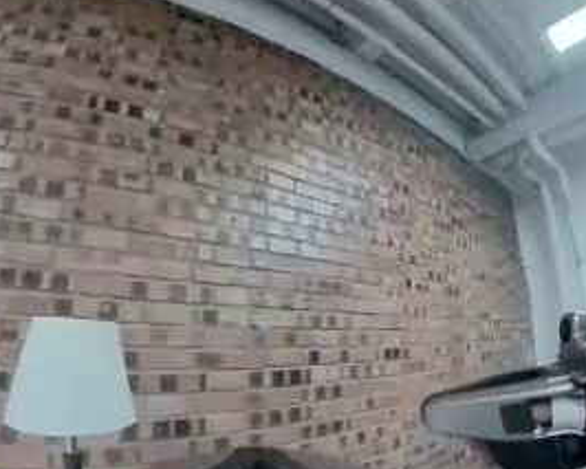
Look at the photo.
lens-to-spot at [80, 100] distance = 850 millimetres
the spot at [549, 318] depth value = 2455 millimetres
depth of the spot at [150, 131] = 957 millimetres
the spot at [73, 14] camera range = 917 millimetres
